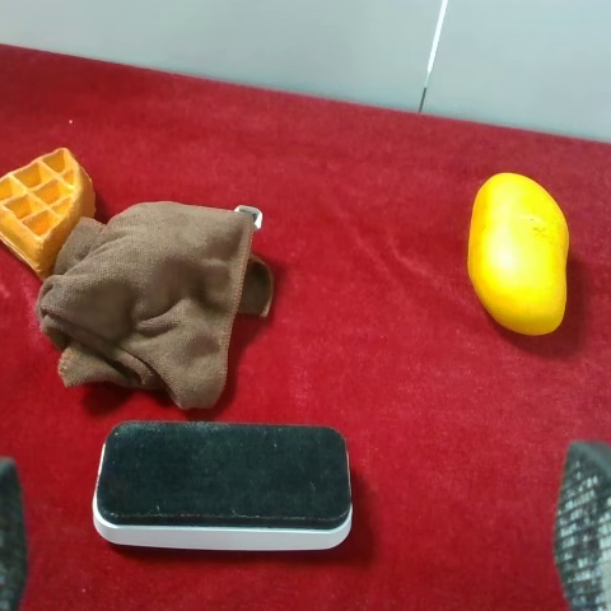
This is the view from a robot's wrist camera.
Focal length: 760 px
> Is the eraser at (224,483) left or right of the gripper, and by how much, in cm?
2.2 centimetres to the left
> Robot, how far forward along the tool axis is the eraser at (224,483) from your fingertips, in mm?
190 millimetres
